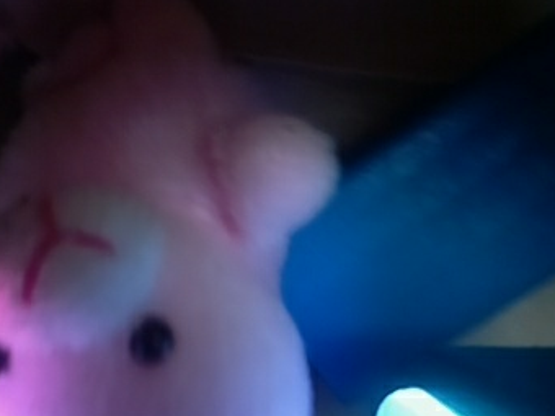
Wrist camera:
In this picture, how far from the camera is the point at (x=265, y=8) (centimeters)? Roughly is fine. I'd say 11 centimeters.
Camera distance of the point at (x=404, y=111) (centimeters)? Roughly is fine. Close to 12 centimeters.
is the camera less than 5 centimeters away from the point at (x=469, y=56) no
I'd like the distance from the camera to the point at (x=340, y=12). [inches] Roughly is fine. That's 5 inches.
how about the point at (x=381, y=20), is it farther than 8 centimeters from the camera yes
